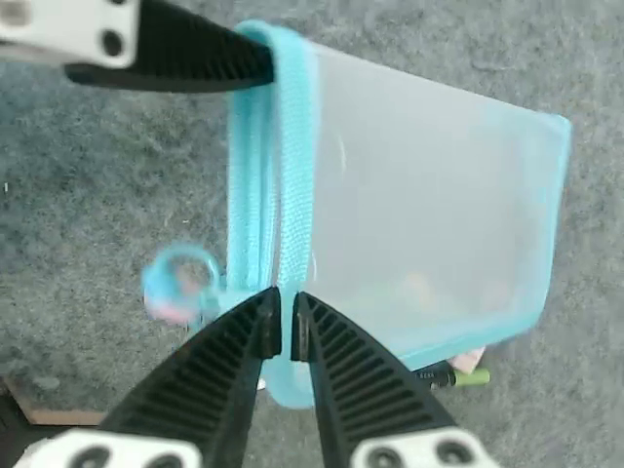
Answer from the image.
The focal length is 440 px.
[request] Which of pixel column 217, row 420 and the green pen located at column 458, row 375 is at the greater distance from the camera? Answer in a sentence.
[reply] The green pen located at column 458, row 375 lies farther out.
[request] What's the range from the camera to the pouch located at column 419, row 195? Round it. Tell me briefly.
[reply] Close to 0.22m.
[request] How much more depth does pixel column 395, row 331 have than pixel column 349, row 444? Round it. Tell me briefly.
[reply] by 0.15m
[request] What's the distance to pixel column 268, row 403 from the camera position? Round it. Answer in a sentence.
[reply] I'd say 0.27m.
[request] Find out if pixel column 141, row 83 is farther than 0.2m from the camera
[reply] No.
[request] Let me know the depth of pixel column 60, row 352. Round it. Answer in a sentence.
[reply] Its depth is about 0.24m.
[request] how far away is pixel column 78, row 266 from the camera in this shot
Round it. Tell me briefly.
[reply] Somewhere near 0.24m.
